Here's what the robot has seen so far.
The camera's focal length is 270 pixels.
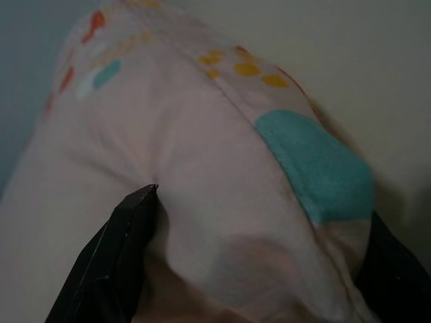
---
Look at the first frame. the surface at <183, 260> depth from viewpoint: 86 millimetres.
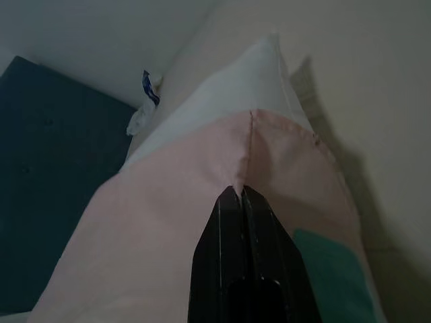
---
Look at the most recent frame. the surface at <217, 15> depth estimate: 717 millimetres.
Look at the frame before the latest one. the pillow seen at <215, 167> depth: 83 millimetres.
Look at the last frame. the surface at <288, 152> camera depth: 129 millimetres.
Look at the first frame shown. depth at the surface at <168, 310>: 86 millimetres.
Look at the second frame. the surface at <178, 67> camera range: 837 millimetres.
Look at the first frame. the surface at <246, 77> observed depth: 106 millimetres.
